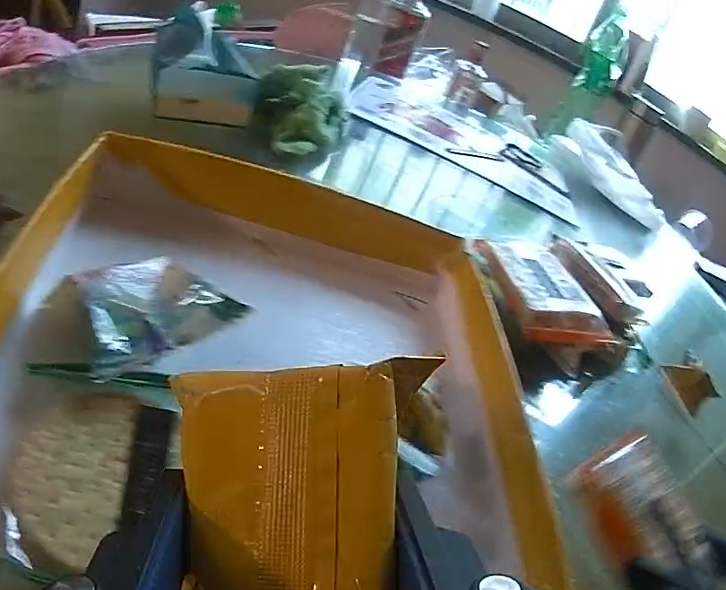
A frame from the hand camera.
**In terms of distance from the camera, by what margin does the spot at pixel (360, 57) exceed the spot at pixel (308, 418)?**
74.5cm

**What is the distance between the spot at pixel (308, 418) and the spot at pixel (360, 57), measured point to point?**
85.1cm

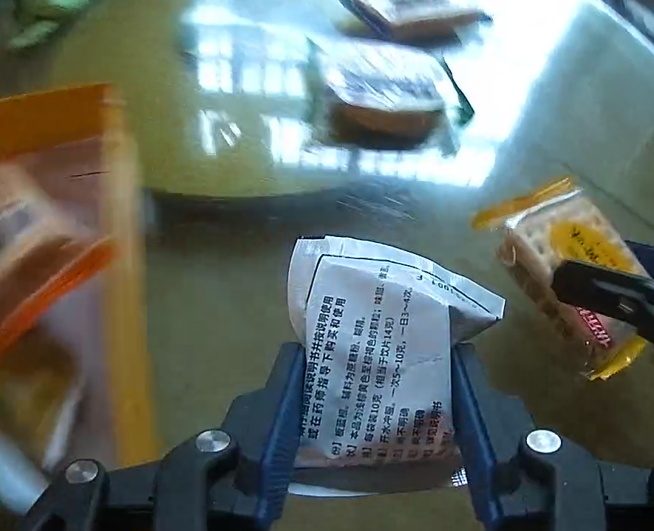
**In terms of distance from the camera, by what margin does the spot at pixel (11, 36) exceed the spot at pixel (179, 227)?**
4.4cm

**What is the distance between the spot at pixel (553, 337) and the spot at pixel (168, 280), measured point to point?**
20.4cm

